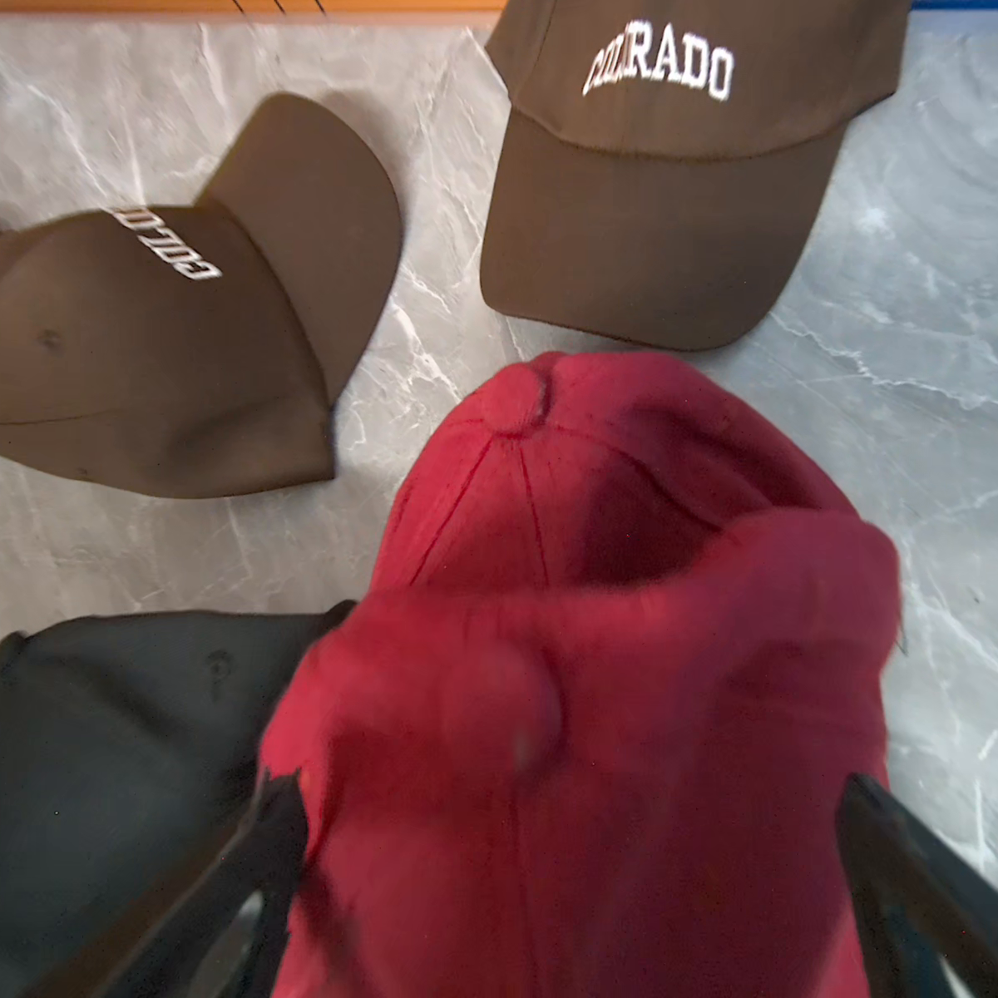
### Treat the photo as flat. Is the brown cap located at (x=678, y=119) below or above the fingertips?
above

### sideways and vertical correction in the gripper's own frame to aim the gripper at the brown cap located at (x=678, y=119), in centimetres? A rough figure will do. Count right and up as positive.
(+4, +11)

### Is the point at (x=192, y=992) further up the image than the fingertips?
no

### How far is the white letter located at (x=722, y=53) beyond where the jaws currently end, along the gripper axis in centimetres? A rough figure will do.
20

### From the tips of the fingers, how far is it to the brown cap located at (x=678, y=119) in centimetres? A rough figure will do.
24

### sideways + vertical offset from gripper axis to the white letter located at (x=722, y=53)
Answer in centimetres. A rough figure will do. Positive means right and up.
(+6, +13)

